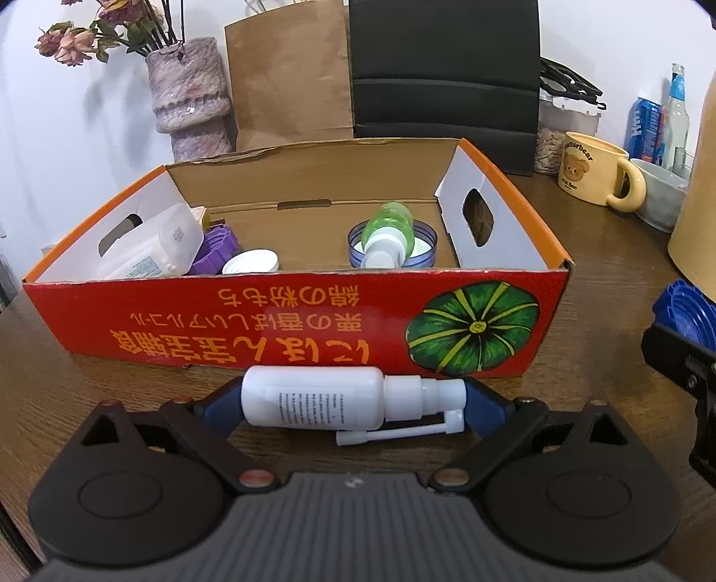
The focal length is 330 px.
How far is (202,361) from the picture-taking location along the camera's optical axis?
0.554 feet

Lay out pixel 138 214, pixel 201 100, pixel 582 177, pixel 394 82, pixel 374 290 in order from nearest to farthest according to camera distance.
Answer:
1. pixel 374 290
2. pixel 138 214
3. pixel 582 177
4. pixel 394 82
5. pixel 201 100

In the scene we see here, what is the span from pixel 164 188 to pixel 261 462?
1.034ft

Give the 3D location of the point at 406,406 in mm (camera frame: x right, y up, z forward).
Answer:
(20, -42, 126)

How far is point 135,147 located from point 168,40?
309mm

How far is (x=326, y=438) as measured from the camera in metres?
0.145

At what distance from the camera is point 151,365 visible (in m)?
0.182

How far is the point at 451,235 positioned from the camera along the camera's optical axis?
26.4cm

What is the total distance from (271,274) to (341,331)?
0.039 m

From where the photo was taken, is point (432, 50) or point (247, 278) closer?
point (247, 278)

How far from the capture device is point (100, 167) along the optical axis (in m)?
0.610

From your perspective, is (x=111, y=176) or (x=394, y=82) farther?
(x=111, y=176)

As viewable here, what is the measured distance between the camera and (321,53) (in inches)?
15.41

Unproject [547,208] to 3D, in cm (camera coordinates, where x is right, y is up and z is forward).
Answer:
(21.8, 10.2, 32.6)

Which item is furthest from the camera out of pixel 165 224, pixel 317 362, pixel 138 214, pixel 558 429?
pixel 138 214

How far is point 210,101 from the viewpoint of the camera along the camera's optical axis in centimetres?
42.7

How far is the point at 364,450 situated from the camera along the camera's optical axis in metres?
0.139

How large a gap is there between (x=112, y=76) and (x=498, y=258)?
0.825 m

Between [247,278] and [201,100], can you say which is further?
[201,100]

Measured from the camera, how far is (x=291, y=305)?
5.28 inches

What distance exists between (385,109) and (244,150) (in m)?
0.251

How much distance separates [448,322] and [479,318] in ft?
0.045

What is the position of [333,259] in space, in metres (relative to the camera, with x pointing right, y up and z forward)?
(-0.018, 0.031, 0.262)
